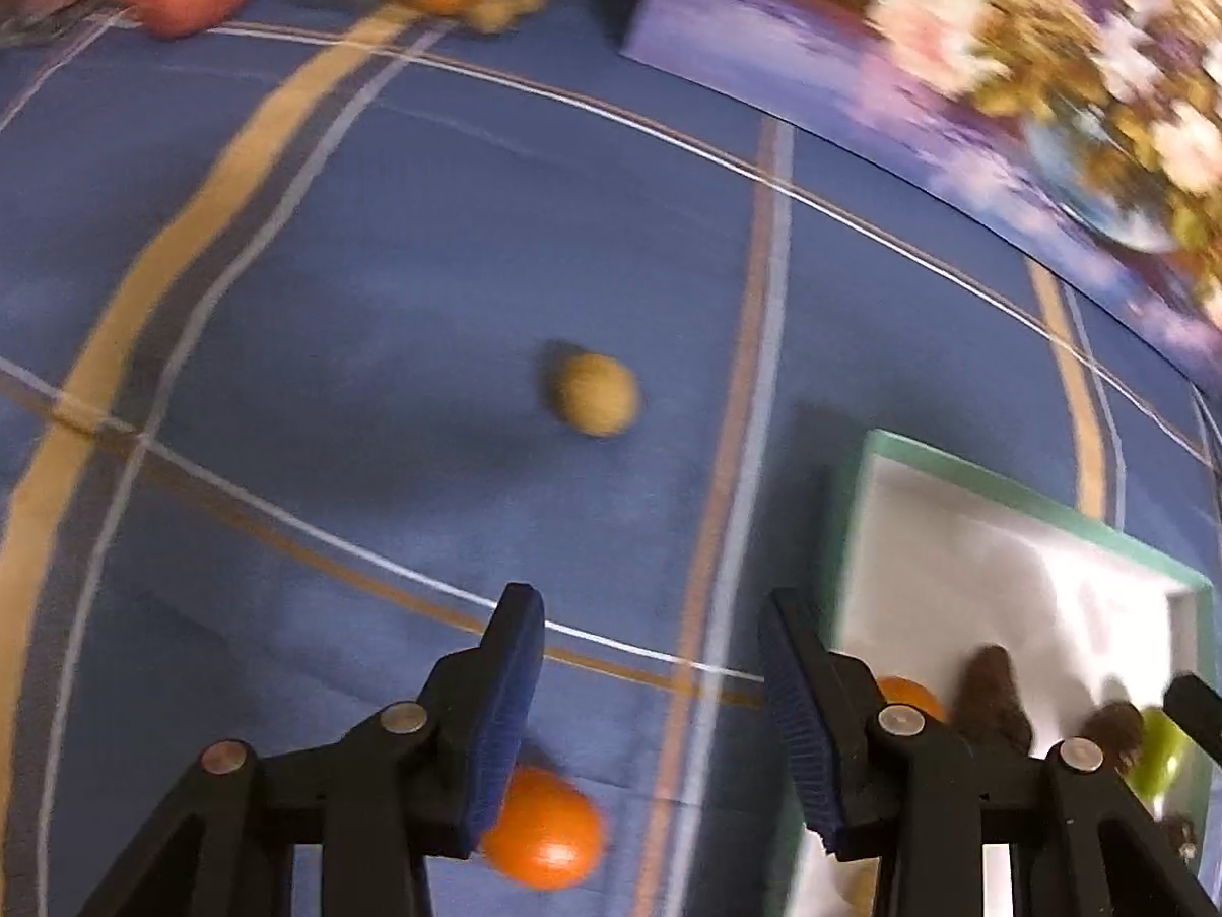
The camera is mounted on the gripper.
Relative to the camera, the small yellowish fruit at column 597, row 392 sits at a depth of 19.2 cm.
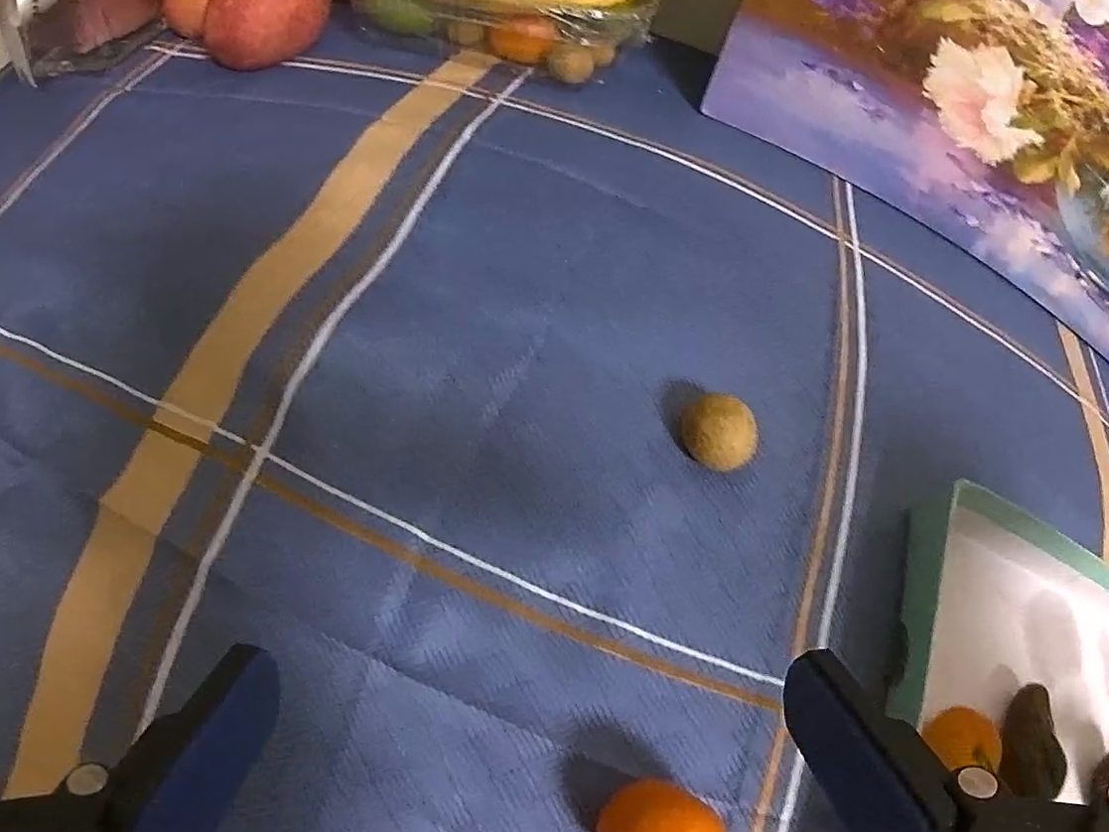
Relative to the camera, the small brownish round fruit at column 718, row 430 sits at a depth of 19.2 cm.
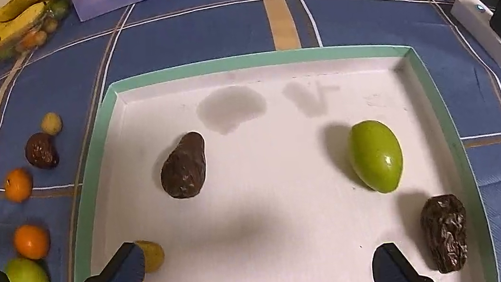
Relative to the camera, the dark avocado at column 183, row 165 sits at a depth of 19.5 cm.
